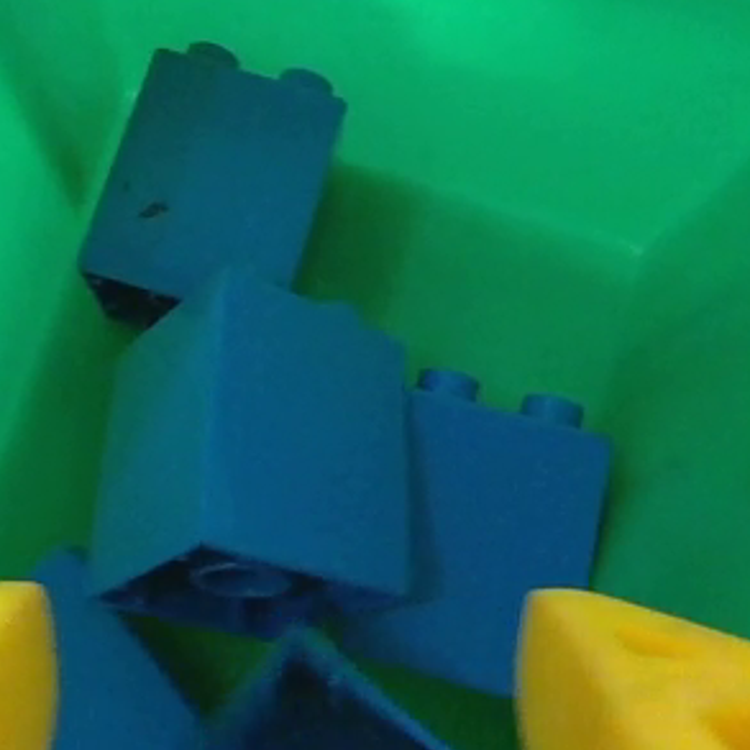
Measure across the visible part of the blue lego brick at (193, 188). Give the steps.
Real size ≈ 3.1 cm
Edge pixels: (112, 162), (307, 225)
Size in pixels = √((307 − 112)² + (225 − 162)²) = 205 px
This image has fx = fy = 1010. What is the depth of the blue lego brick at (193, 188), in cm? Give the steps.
Depth = focal length × real size / size in pixels = 1010 × 3.1 / 205 = 15.3 cm
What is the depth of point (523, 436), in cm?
14.2
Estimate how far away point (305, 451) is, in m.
0.123
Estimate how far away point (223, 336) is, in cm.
12.2
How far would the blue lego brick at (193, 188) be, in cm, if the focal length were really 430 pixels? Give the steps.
Depth = focal length × real size / size in pixels = 430 × 3.1 / 205 = 6.5 cm
